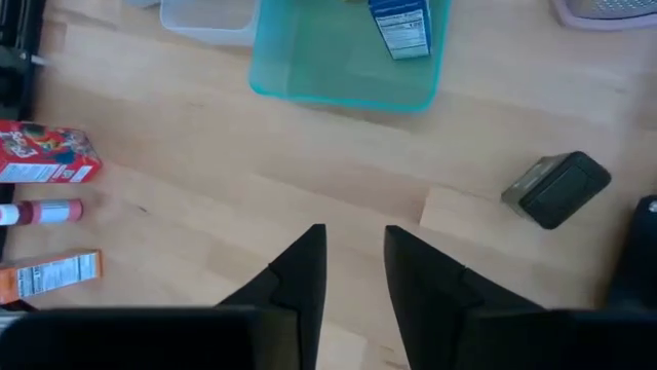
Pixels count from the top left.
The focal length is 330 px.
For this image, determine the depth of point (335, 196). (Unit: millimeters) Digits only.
382
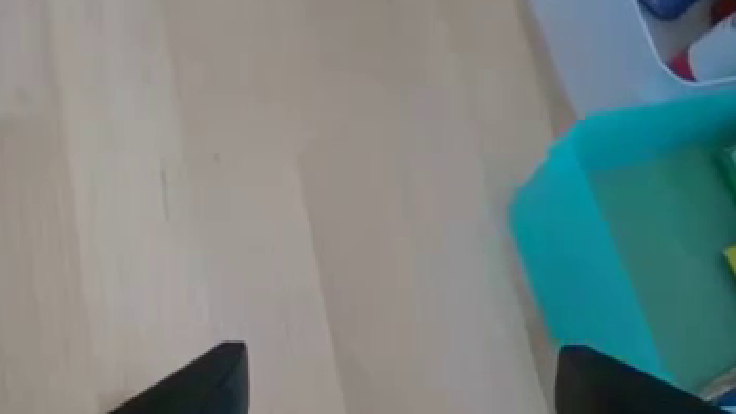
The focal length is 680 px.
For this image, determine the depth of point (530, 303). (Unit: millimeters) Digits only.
319
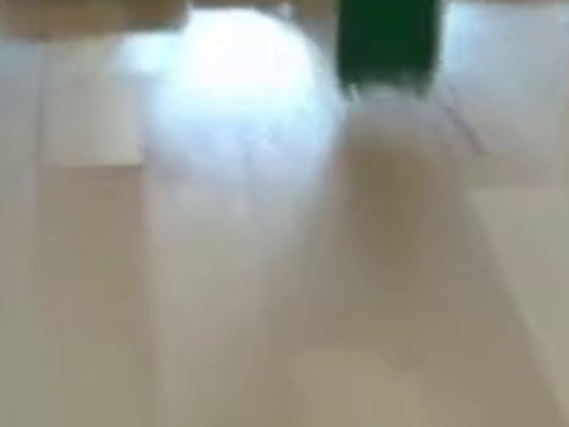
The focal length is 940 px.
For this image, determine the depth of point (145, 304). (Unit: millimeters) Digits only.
366
